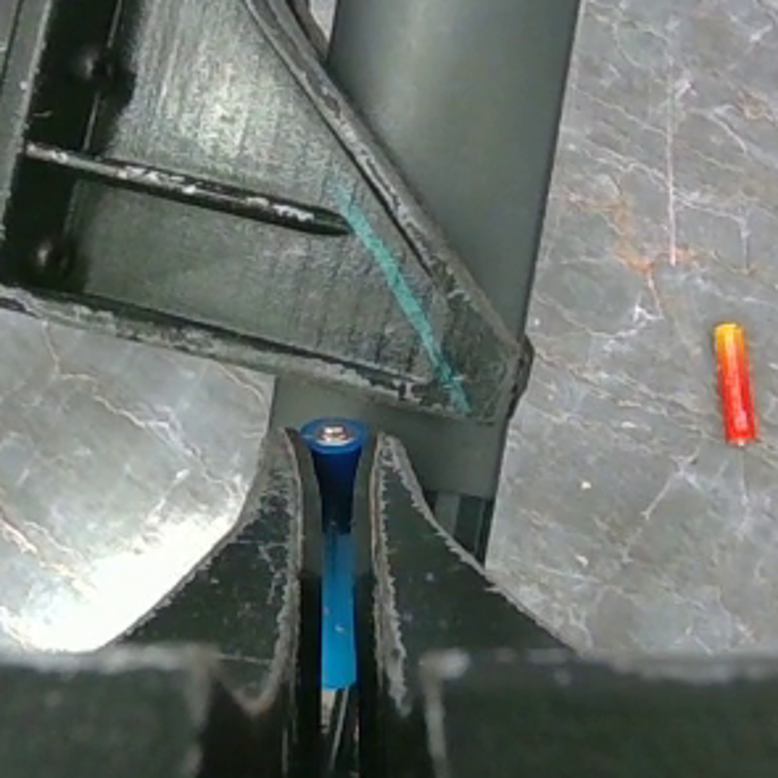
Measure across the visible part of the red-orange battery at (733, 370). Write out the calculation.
True span ≈ 4.4 cm
Opposite edges: (727, 322), (743, 443)
Apparent span = √((743 - 727)² + (443 - 322)²) = 122 px
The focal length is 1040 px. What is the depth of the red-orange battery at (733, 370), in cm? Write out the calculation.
Distance from the camera = focal length × true span / apparent span = 1040 × 4.4 / 122 = 37.5 cm
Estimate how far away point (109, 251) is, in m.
0.164
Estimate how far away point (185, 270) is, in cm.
16.2
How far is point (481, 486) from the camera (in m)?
0.162
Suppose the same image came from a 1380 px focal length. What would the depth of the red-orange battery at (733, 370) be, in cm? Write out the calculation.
Distance from the camera = focal length × true span / apparent span = 1380 × 4.4 / 122 = 49.8 cm
